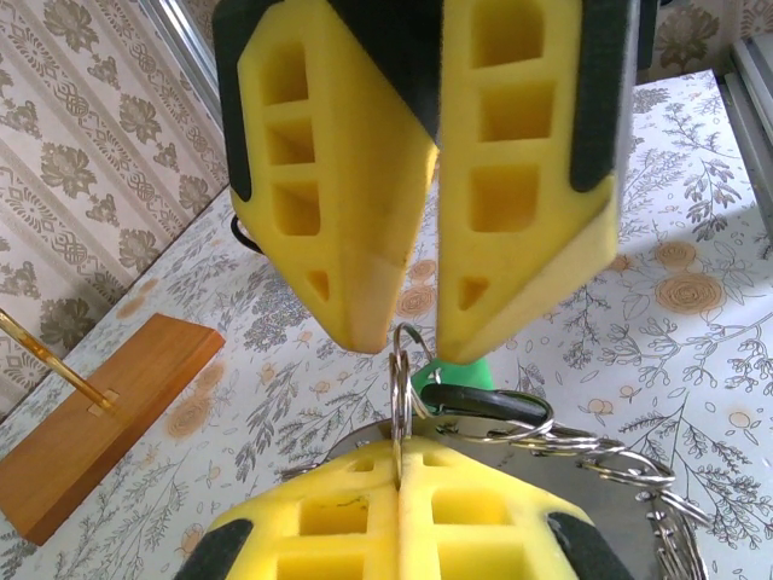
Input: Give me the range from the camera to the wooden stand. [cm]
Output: 38.5 centimetres
